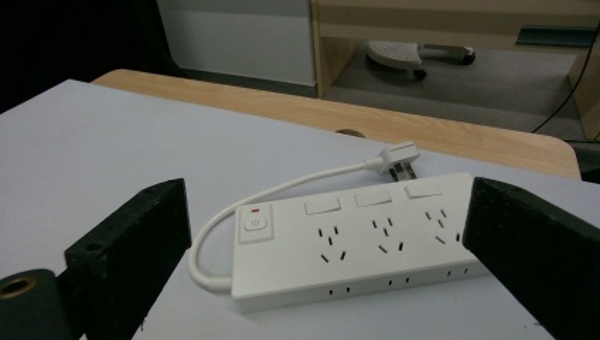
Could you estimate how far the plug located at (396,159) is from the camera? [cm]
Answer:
29.2 centimeters.
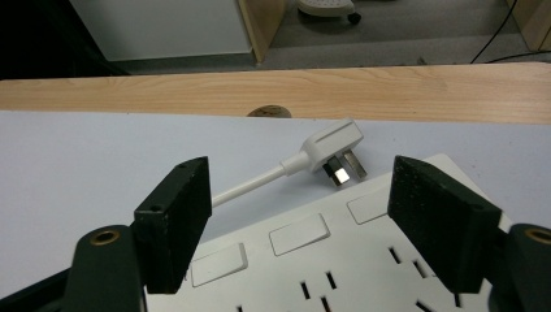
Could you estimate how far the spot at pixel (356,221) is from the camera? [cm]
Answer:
14.3 centimeters.
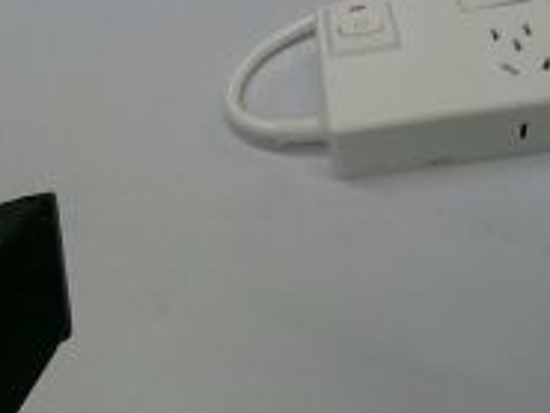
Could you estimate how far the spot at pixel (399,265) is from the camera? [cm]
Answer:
21.4 centimeters.
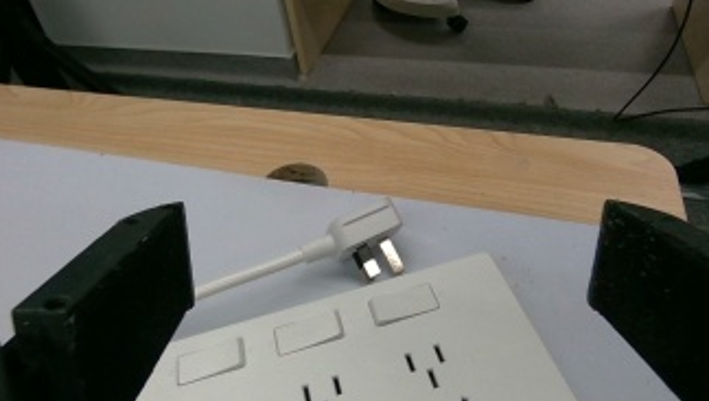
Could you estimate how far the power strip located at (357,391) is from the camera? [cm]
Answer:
19.2 centimeters.
